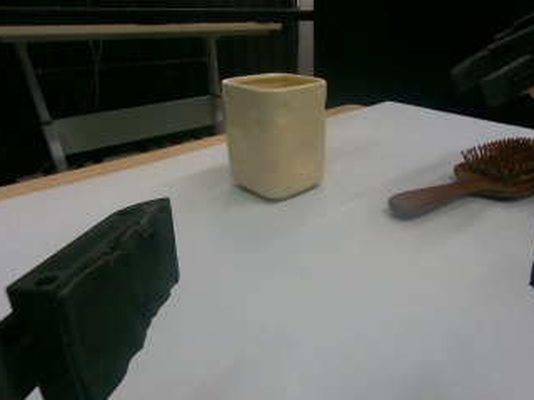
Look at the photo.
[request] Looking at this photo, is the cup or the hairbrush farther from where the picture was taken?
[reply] the hairbrush
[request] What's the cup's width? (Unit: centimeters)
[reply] about 10 cm
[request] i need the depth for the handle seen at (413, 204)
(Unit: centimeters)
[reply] about 33 cm
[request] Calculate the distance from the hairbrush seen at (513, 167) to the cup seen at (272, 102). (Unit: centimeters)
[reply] about 26 cm
